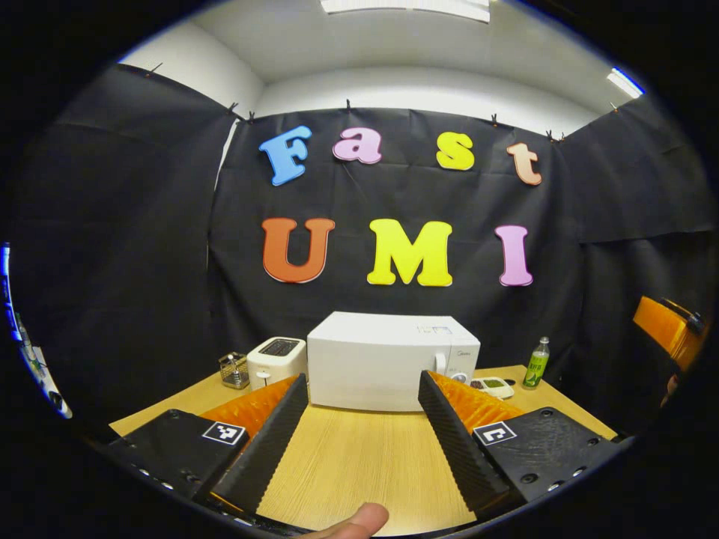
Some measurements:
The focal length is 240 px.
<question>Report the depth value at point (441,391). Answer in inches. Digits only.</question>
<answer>4.0</answer>
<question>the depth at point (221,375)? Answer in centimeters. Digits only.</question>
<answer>56.5</answer>
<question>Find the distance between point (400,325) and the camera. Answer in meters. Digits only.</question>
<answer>0.645</answer>
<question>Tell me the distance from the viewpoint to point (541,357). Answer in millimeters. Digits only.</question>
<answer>522</answer>
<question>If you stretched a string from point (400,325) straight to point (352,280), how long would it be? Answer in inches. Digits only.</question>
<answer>13.7</answer>
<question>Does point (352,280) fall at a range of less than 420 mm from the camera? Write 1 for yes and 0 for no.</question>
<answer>0</answer>
